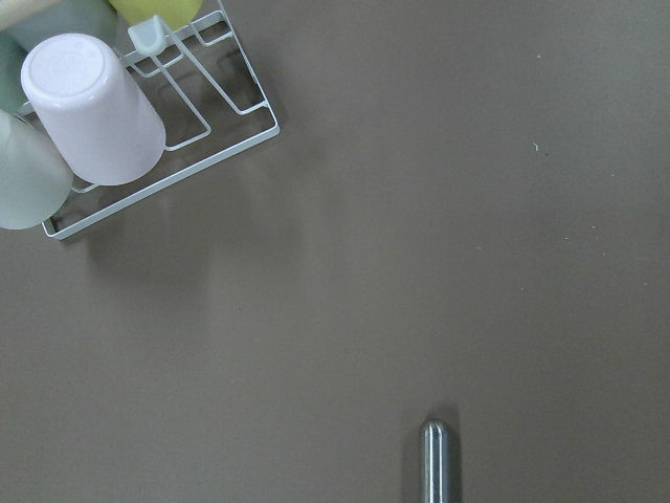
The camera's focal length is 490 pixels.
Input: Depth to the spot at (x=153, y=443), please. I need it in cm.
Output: 41.0 centimeters.
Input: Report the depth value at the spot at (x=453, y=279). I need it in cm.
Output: Maybe 41.7 centimeters.
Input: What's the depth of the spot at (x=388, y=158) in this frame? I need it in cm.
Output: The camera is 43.7 centimeters from the spot at (x=388, y=158).
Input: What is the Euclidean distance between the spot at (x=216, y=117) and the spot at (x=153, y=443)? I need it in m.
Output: roughly 0.292 meters
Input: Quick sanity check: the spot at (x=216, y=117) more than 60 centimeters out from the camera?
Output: No
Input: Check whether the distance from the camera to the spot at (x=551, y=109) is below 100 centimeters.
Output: Yes
